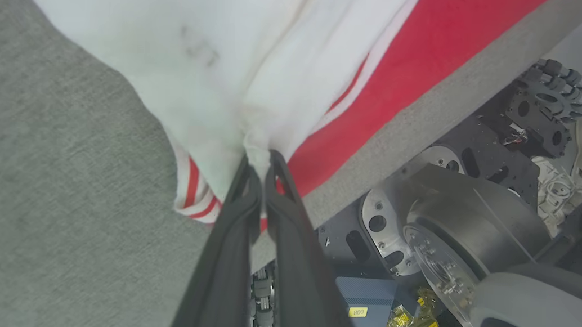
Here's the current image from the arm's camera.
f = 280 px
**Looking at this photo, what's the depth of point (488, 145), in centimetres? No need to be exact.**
~42 centimetres.

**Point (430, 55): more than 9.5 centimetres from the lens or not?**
Yes.

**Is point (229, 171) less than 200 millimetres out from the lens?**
Yes.

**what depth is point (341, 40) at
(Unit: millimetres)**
~113 millimetres.

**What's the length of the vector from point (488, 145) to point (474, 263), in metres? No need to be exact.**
~0.21 metres.

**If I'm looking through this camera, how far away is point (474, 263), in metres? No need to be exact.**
~0.29 metres.

